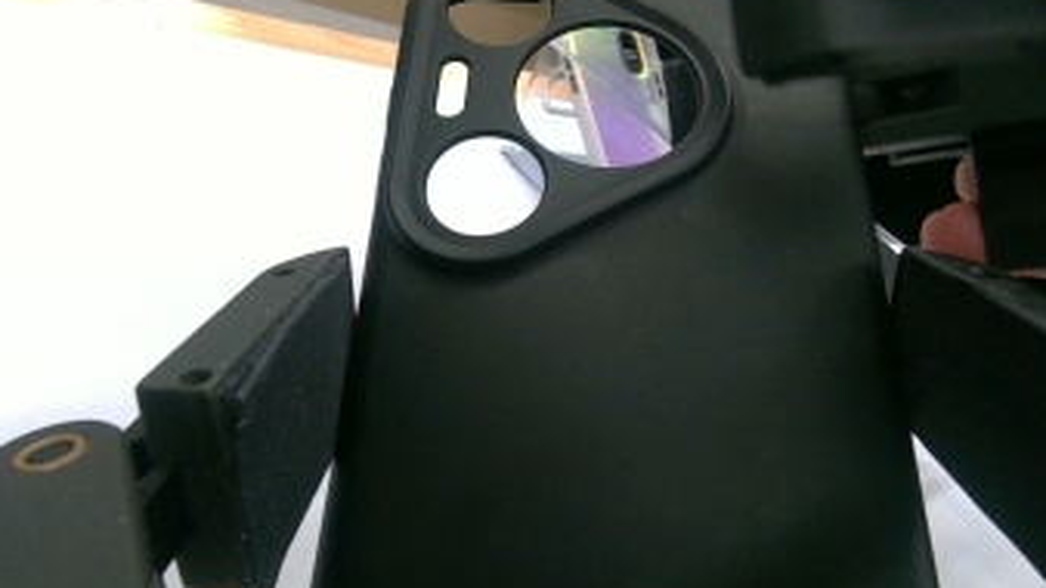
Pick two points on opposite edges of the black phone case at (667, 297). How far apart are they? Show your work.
Actual size ≈ 6.6 cm
Edges: (362, 296), (882, 299)
Size in the image = sqrt((882 - 362)^2 + (299 - 296)^2) = 520 px
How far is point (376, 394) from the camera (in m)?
0.080
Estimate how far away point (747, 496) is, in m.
0.075
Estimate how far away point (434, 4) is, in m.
0.102
